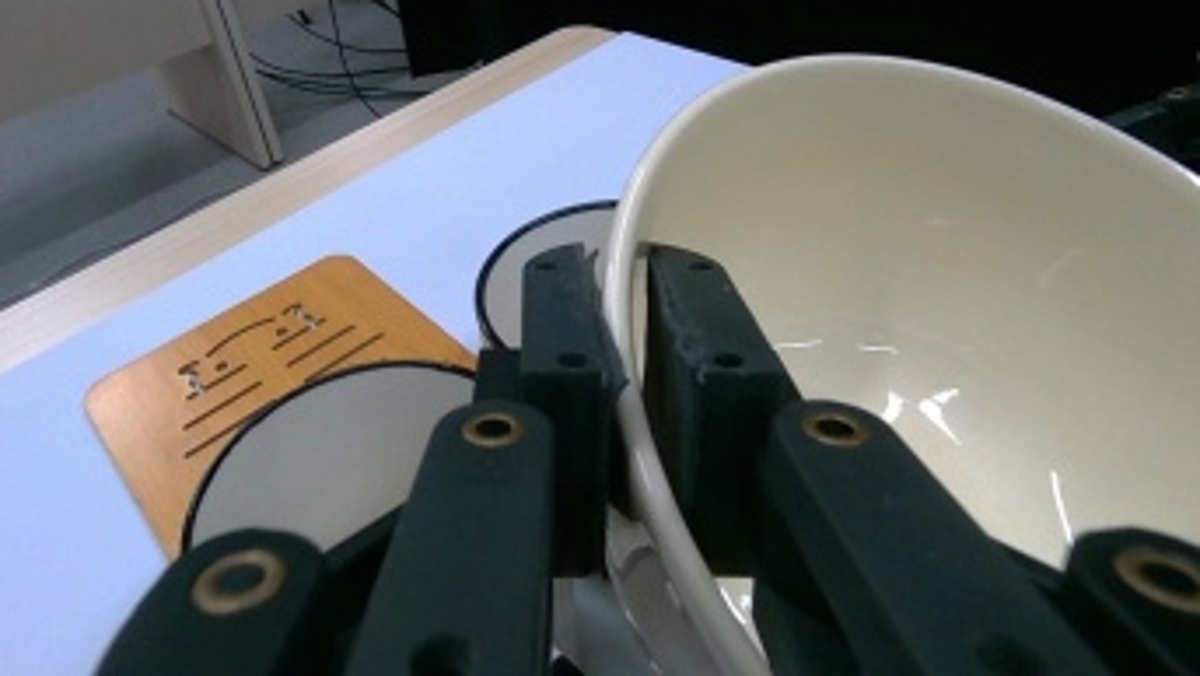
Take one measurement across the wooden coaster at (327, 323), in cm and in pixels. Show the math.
Real size ~ 13.9 cm
Opposite edges: (123, 477), (404, 299)
Apparent size = sqrt((404 - 123)**2 + (477 - 299)**2) = 333 px
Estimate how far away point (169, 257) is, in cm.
46.0
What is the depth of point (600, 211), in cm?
26.2
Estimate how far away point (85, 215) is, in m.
1.712
